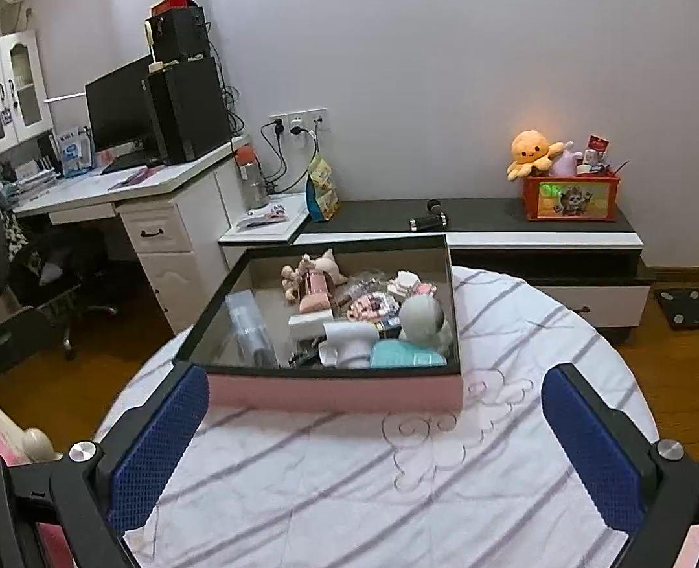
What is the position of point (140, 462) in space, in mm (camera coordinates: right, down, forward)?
(-47, 41, 75)

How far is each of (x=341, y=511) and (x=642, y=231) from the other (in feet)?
5.391

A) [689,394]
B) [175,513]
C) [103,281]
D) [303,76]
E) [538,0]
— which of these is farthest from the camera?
[103,281]

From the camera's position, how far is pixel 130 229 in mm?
1307

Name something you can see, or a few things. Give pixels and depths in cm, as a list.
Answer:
- low black-and-white cabinet (510,224): 123.2 cm
- pink figurine (315,282): 47.8 cm
- red toy bin (571,198): 115.0 cm
- shallow pink box (338,392): 34.6 cm

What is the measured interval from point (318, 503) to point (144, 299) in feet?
6.684

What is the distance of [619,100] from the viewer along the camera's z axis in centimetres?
108.8

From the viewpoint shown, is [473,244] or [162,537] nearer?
[162,537]

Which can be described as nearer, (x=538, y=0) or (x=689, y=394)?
(x=689, y=394)

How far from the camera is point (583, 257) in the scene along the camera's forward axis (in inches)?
43.70

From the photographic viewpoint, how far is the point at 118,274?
2175 mm

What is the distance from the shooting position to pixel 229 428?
14.26 inches

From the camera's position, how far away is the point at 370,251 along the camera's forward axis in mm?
525

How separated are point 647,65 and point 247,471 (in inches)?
63.98

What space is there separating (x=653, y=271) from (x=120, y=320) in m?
2.573

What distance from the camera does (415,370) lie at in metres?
0.321

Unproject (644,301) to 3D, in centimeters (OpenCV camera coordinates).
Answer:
(98.6, 7.9, 108.0)

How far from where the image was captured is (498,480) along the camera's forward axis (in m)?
0.271
